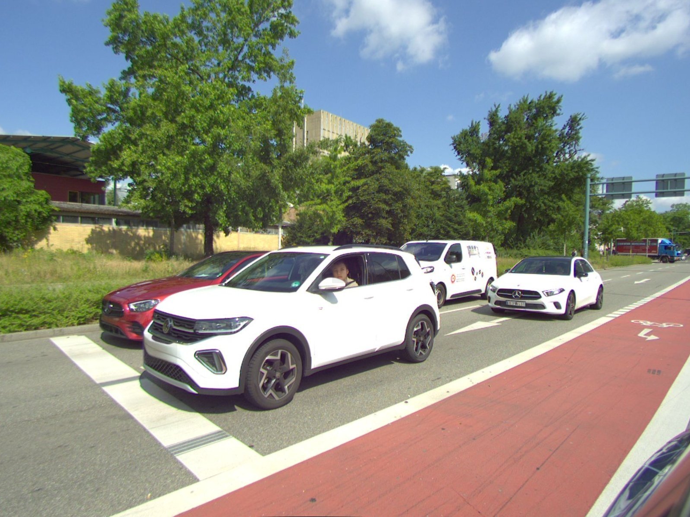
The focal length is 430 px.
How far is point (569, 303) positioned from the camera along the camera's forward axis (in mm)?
9935

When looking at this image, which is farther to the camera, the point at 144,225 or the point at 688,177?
the point at 688,177

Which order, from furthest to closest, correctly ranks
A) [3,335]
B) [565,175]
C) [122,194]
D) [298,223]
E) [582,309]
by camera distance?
[565,175] → [298,223] → [122,194] → [582,309] → [3,335]

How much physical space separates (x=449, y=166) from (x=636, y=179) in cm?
2001

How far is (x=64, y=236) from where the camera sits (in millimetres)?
24187

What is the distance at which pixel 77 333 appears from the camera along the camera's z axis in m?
7.18

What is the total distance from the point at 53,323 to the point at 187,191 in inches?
400

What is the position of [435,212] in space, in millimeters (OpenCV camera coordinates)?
(9663, -4834, 47117)

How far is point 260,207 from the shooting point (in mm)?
17573

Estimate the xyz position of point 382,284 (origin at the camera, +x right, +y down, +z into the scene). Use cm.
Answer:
(45, 31, 537)

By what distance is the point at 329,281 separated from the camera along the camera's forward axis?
557cm

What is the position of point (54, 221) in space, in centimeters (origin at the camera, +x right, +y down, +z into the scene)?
(-1692, -207, 2369)

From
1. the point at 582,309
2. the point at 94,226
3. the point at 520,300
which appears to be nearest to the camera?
the point at 520,300

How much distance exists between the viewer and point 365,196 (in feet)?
107

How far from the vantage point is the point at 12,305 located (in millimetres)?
6908

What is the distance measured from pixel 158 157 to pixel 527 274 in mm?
12839

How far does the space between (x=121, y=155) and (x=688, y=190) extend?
1547 inches

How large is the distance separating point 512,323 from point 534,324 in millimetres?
506

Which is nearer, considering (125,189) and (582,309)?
(582,309)

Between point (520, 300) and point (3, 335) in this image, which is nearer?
point (3, 335)

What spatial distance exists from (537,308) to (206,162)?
1214cm

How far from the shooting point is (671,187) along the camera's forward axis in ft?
115

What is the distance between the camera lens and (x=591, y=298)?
11344mm
